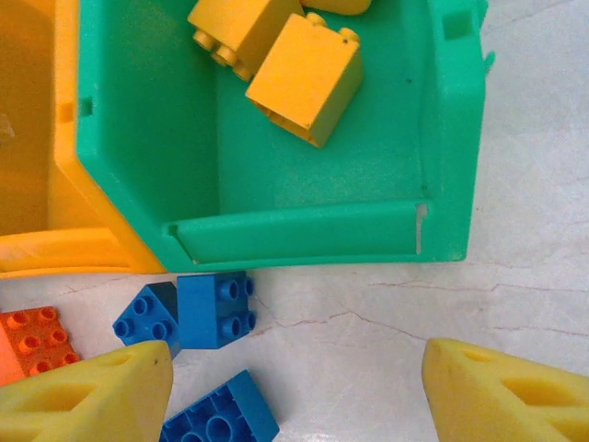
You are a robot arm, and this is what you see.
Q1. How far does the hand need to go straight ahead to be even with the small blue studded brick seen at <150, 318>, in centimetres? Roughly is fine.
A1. ~7 centimetres

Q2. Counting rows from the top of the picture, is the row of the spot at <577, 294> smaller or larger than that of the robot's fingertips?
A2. smaller

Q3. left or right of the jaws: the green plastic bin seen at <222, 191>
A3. left

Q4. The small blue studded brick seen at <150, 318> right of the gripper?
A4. no

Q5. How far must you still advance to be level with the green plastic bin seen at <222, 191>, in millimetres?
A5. ~105 millimetres

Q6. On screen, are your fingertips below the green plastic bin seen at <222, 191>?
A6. yes

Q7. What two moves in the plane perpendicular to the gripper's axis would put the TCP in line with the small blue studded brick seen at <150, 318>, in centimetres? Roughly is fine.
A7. left: 7 centimetres; down: 5 centimetres

